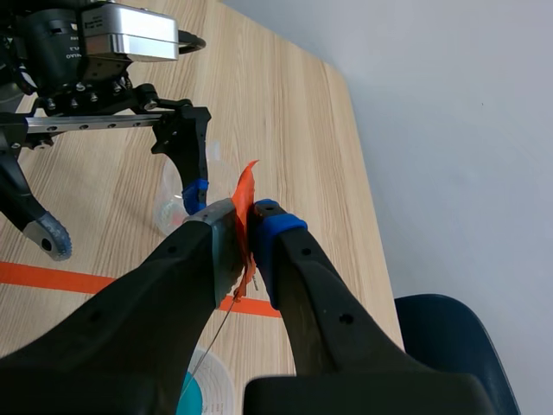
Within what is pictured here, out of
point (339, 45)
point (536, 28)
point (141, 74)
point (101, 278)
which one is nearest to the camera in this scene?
point (101, 278)

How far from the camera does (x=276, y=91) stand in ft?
2.265

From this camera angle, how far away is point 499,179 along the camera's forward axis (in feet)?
2.729

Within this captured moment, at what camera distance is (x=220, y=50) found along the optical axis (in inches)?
25.85

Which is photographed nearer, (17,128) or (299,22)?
(17,128)

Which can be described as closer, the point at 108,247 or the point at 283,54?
the point at 108,247

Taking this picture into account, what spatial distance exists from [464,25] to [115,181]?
2.443 feet

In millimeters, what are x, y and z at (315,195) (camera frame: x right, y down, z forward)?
(60, -17, 601)

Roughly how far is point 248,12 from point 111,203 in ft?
2.293

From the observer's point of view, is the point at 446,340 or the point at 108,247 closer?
the point at 108,247

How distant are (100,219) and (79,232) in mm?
27

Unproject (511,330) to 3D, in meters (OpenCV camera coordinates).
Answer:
(0.716, 0.390, 1.036)

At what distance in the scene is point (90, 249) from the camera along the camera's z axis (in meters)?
0.367

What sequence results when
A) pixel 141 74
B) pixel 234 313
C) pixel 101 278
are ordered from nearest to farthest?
pixel 101 278 → pixel 234 313 → pixel 141 74

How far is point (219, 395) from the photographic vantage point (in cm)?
36.5

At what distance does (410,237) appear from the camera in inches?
41.53

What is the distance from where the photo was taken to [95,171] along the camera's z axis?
412 mm

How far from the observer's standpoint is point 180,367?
0.284ft

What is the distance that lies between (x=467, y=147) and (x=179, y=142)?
0.778 metres

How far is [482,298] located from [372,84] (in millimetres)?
736

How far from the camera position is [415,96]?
2.714 ft

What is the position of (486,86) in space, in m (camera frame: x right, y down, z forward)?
(0.457, -0.266, 0.744)

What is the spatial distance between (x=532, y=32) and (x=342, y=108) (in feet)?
1.295
